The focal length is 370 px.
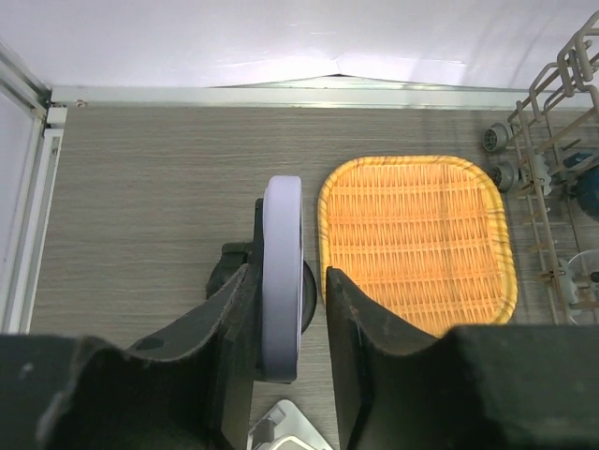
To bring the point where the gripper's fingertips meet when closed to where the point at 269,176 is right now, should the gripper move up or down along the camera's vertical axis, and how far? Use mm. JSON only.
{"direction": "up", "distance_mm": 75}

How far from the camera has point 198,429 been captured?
6.0cm

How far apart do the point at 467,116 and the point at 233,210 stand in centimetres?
30.0

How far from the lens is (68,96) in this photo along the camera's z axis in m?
0.454

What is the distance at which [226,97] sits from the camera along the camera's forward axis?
0.449 metres

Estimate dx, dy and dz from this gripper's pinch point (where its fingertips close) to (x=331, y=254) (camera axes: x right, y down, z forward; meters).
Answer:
(0.035, 0.010, 0.224)

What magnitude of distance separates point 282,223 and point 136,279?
12.20 inches

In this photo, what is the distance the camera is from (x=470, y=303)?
372 mm

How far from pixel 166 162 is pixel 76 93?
0.539 ft

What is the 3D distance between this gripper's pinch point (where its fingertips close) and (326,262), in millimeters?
219

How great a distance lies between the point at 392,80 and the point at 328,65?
0.085m

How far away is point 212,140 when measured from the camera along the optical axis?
424mm

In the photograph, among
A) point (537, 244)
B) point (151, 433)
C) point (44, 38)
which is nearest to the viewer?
point (151, 433)

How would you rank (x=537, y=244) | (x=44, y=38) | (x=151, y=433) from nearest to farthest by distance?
(x=151, y=433)
(x=537, y=244)
(x=44, y=38)

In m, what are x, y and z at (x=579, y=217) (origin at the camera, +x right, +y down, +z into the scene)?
(0.305, -0.011, 0.397)

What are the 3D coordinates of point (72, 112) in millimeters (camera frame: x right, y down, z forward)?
(-270, -136, 431)

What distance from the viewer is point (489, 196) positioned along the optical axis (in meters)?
0.393

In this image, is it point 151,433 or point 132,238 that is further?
point 132,238

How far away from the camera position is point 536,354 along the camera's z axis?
3.3 cm

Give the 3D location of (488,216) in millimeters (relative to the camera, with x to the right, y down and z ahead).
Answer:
(201, -12, 391)

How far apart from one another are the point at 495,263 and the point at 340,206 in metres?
0.171

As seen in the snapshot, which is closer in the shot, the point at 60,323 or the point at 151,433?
the point at 151,433

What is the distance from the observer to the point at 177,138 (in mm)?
423

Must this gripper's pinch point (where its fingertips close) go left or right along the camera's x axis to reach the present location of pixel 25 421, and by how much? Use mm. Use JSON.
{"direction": "left", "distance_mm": 19}

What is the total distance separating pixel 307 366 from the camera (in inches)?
14.38

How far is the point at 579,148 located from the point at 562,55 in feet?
0.545
